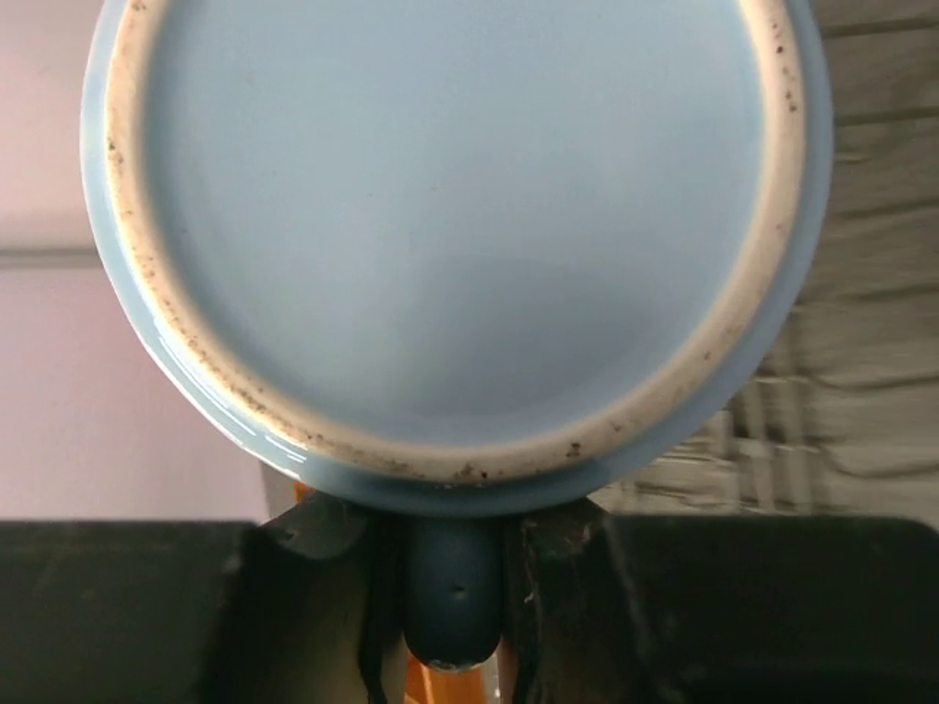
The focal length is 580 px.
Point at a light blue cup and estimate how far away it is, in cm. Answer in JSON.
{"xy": [458, 253], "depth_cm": 7.5}
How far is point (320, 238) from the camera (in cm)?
7.5
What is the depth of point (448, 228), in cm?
7.5
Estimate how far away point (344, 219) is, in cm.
7.5
